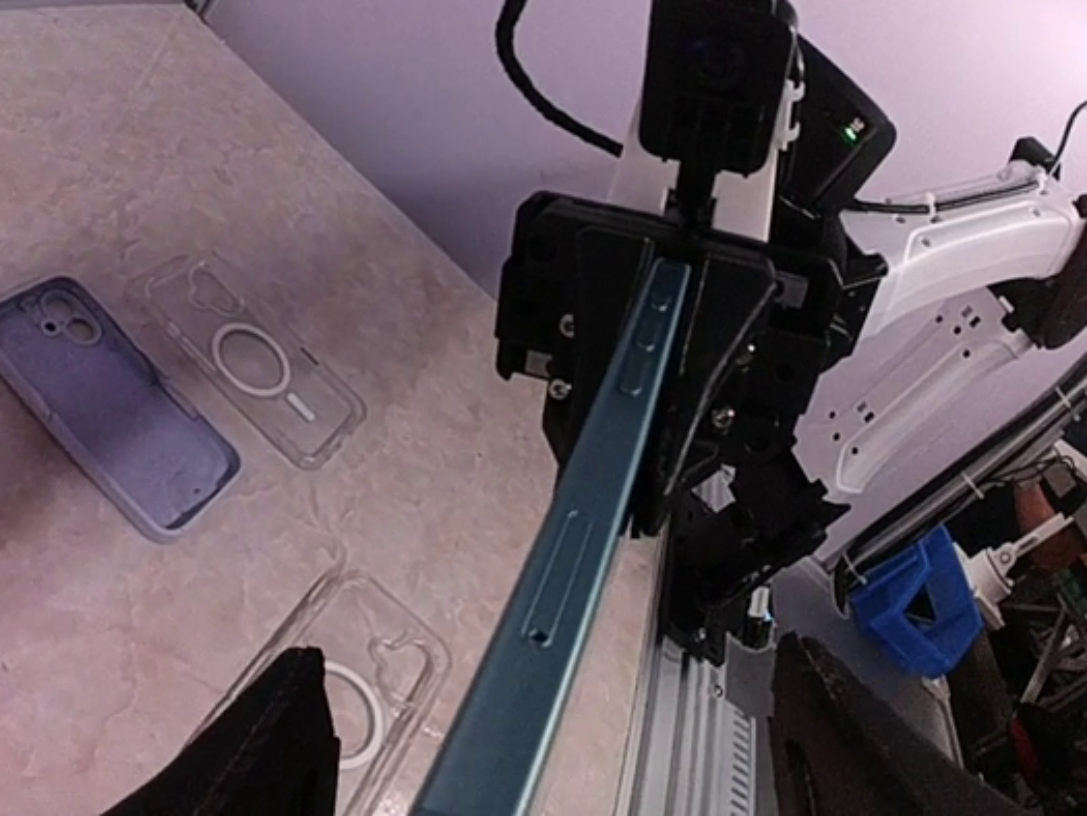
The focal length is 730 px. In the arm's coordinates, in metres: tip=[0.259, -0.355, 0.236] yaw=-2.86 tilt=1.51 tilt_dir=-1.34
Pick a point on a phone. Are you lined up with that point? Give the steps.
Phone: at (54, 344)
Spot straight below the gripper: below the picture
Error right in the picture ≈ -0.141 m
Error up in the picture ≈ 0.211 m
Picture right, in the arm's axes = (cos(yaw), sin(yaw)) = (cos(-2.86), sin(-2.86)) = (-0.961, -0.278)
Picture up, in the arm's axes = (-sin(yaw), cos(yaw)) = (0.278, -0.961)
Move = error right × picture right + error up × picture up = -0.141 × (-0.961, -0.278) + 0.211 × (0.278, -0.961) = (0.194, -0.164) m
Target = tip + move = (0.259, -0.355) + (0.194, -0.164) = (0.453, -0.519) m
Length of the move = √(0.194² + (-0.164)²) = 0.254 m
Lined up (within 0.02 m)? 0.254 ≥ 0.02, so no
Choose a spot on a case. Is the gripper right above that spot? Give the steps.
Case: at (299, 402)
Spot straight below the gripper: below the picture
Error right in the picture ≈ -0.007 m
Error up in the picture ≈ 0.287 m
Picture right, in the arm's axes = (cos(yaw), sin(yaw)) = (cos(-2.86), sin(-2.86)) = (-0.961, -0.278)
Picture up, in the arm's axes = (-sin(yaw), cos(yaw)) = (0.278, -0.961)
Move = error right × picture right + error up × picture up = -0.007 × (-0.961, -0.278) + 0.287 × (0.278, -0.961) = (0.087, -0.274) m
Target = tip + move = (0.259, -0.355) + (0.087, -0.274) = (0.346, -0.629) m
Length of the move = √(0.087² + (-0.274)²) = 0.287 m
Lined up (within 0.02 m)? 0.287 ≥ 0.02, so no
